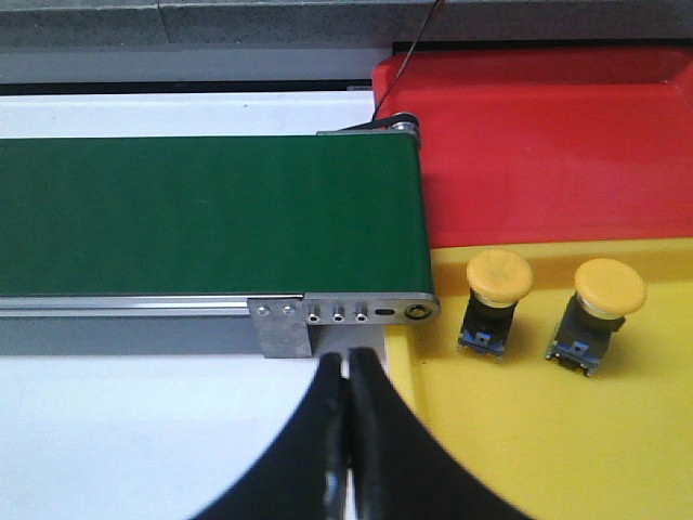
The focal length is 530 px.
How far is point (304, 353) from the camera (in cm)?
36.2
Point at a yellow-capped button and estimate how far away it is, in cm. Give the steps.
Position in the image: (499, 275)
Endpoints: (467, 276), (532, 276)
Apparent size = 532 − 467 = 65 px
Actual size ≈ 3.6 cm
Depth = focal length × actual size ÷ apparent size = 530 × 3.6 ÷ 65 = 29.4 cm
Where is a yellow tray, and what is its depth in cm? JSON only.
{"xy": [569, 444], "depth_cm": 31.9}
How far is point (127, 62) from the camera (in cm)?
55.4
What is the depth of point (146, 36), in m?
0.514
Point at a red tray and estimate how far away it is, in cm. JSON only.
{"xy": [552, 145], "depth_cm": 49.6}
